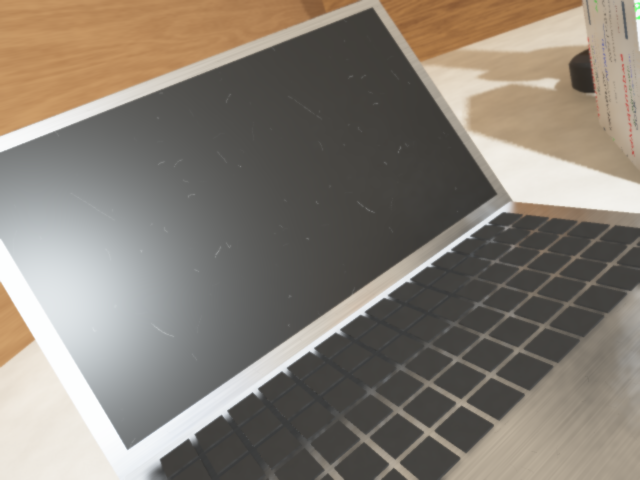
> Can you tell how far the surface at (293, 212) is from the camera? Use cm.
29.1 cm
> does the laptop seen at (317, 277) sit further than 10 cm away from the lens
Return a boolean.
true
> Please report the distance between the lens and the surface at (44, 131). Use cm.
25.8 cm
